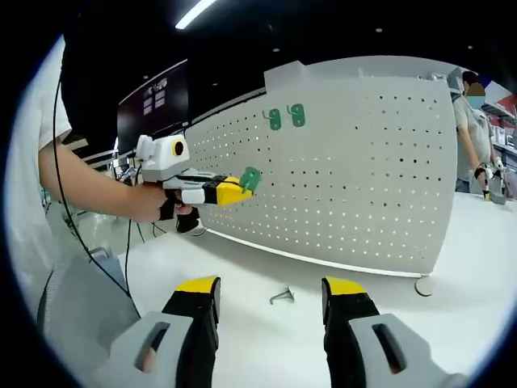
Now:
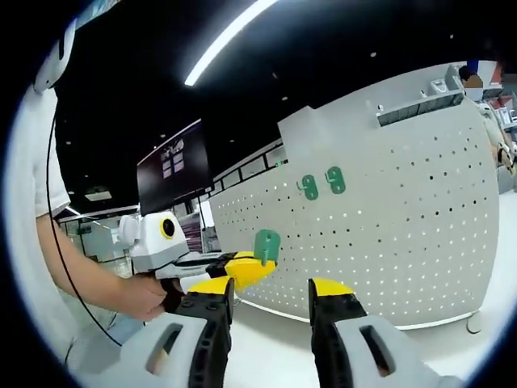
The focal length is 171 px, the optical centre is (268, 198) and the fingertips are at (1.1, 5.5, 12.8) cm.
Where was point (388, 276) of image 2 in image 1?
[349, 222]
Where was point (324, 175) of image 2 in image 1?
[288, 110]
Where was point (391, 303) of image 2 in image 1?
[350, 250]
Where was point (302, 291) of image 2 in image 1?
[269, 224]
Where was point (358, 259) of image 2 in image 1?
[323, 201]
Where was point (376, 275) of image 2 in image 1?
[338, 219]
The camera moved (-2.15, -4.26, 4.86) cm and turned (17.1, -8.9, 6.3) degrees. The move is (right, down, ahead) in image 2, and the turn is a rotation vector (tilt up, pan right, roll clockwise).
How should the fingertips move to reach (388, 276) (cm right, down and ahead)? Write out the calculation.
Match in image 1: (349, 222)
Lens distortion: too large to triangulate
Depth: about 21.0 cm
Right of the camera: about 20.0 cm
Down from the camera: about 12.8 cm
From the fingertips = (right, down, depth) - fingertips = (20.0, 12.8, 21.0) - (1.1, 5.5, 12.8) = (18.9, 7.3, 8.2) cm
If I closed now, would that point be between the fingertips? no
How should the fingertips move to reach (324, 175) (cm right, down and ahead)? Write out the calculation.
Match in image 1: (288, 110)
Lens distortion: too large to triangulate
Depth: about 27.5 cm
Right of the camera: about 9.4 cm
Down from the camera: about -3.8 cm
From the fingertips = (right, down, depth) - fingertips = (9.4, -3.8, 27.5) - (1.1, 5.5, 12.8) = (8.3, -9.3, 14.7) cm
If I closed now, would that point be between the fingertips? no
